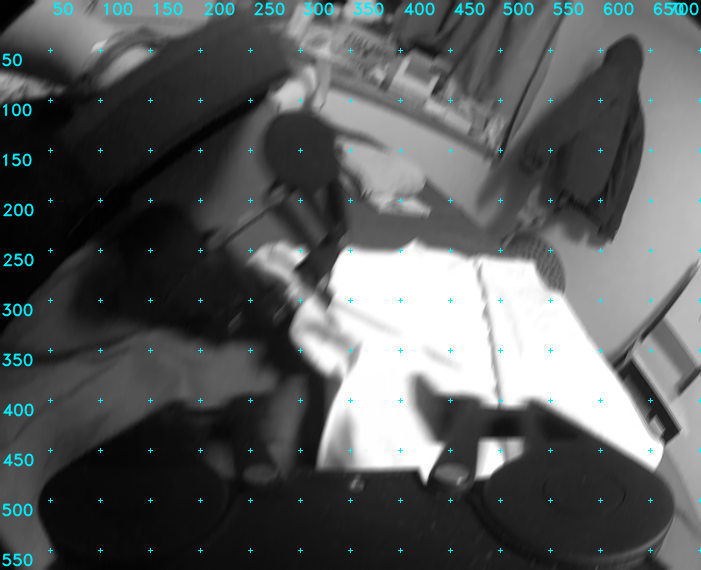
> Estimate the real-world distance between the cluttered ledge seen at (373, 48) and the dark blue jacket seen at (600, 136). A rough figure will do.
991 mm
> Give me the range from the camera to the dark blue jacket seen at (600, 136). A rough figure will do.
923 mm
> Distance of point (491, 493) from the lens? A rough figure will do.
47 mm
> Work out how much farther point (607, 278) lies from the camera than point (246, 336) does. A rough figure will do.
1038 mm
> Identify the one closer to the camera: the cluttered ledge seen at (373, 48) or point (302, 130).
point (302, 130)
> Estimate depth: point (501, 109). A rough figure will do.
1140 mm
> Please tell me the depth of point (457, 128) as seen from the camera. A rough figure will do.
1088 mm
